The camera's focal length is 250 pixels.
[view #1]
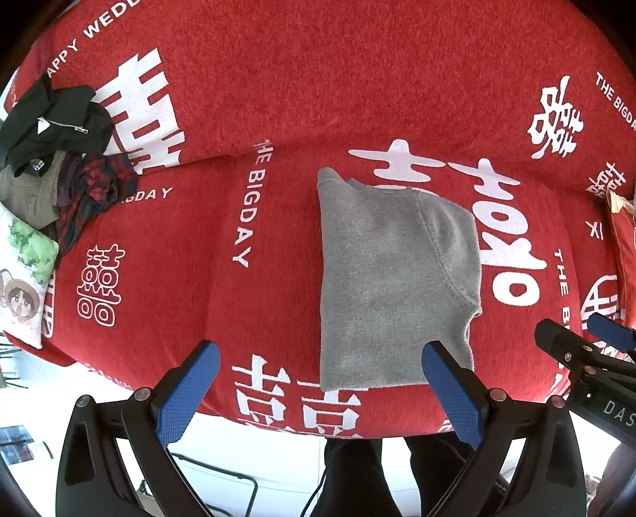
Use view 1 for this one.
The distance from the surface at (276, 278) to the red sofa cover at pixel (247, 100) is 0.294 metres.
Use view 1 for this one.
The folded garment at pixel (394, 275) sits 0.300 metres from the camera.
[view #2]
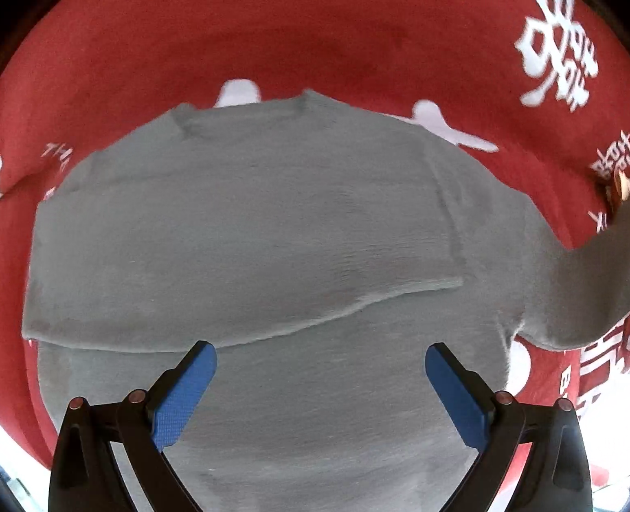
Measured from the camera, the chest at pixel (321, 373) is 0.135 metres away.
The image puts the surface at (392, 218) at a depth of 0.171 metres.
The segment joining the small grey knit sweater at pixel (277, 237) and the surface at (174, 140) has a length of 0.131 metres.
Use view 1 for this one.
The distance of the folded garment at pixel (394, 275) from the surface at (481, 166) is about 0.338 metres.
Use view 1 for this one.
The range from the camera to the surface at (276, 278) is 0.357 metres.
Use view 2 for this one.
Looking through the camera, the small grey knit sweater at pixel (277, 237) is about 0.156 metres away.
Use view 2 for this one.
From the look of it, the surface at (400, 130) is 0.201 metres from the camera.
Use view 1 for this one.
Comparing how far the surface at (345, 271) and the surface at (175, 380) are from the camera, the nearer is the surface at (175, 380).
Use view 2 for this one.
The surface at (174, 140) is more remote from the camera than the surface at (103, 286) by 0.045 metres.
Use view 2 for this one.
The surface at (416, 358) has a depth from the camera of 0.144 metres.
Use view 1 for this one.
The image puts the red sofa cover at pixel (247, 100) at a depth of 0.316 metres.
